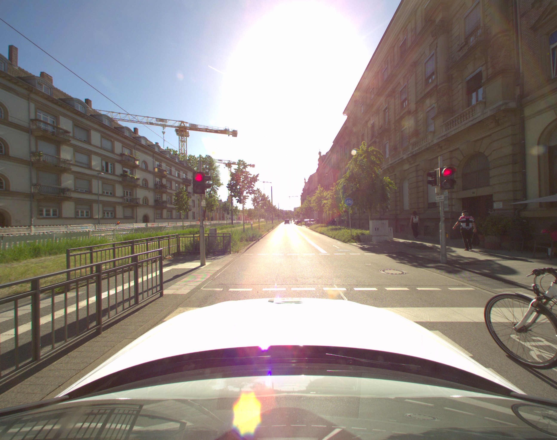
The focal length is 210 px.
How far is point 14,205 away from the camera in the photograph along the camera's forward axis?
63.7 ft

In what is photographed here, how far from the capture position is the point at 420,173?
1627cm

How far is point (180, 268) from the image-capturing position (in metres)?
6.79

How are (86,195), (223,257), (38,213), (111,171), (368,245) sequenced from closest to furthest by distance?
(223,257)
(368,245)
(38,213)
(86,195)
(111,171)

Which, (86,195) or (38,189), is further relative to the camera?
(86,195)

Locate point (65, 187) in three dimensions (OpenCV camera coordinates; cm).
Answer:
(-2473, -354, 2375)

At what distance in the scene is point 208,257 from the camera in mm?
8430

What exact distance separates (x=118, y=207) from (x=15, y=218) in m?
12.0

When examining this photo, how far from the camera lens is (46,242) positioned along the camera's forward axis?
11400 mm

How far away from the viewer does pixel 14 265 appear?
8.58 m

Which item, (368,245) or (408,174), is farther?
(408,174)

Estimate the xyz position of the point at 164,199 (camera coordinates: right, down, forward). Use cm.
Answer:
(-2425, -392, 4303)

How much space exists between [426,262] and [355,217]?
25.4 metres

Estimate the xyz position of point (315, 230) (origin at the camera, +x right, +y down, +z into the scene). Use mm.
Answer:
(4504, 1559, 27905)

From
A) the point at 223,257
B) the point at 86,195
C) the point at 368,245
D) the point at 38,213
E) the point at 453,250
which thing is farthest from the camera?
the point at 86,195

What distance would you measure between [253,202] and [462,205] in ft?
67.2

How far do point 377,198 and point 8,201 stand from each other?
3177 cm

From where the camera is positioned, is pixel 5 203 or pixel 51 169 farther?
pixel 51 169

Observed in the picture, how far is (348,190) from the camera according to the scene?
16576 millimetres

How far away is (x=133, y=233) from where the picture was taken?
19253mm

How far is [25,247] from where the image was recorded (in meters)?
10.1

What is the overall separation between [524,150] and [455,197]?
4174 millimetres

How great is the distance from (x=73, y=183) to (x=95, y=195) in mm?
3112
